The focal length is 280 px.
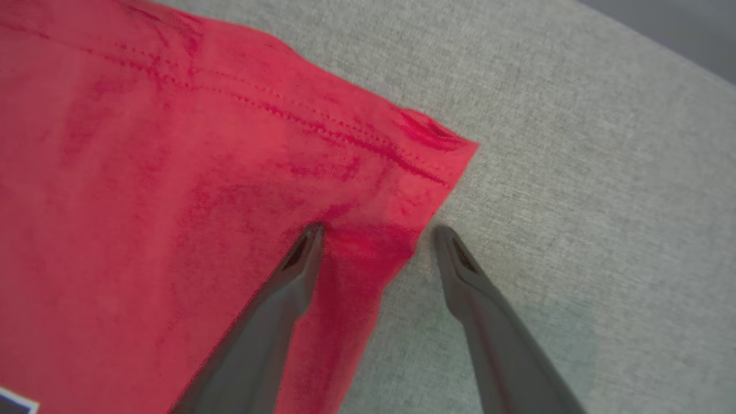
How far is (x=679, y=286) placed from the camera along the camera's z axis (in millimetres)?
96

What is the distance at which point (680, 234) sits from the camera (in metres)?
0.096

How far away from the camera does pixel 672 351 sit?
9.7cm

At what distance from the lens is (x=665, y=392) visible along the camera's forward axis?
99mm

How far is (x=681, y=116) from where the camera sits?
3.77 inches

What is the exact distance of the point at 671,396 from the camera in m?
0.099
